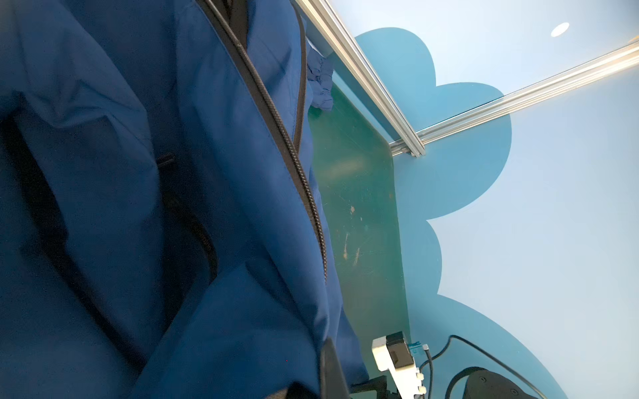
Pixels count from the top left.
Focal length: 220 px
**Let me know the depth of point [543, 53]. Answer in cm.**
I'd estimate 48.8 centimeters.

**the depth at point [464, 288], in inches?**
Its depth is about 24.5 inches.

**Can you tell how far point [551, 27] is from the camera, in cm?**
Maybe 43.7 centimeters.

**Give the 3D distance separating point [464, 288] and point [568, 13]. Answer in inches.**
My estimate is 22.6 inches.

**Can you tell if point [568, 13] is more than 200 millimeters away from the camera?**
yes

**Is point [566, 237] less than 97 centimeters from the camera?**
yes

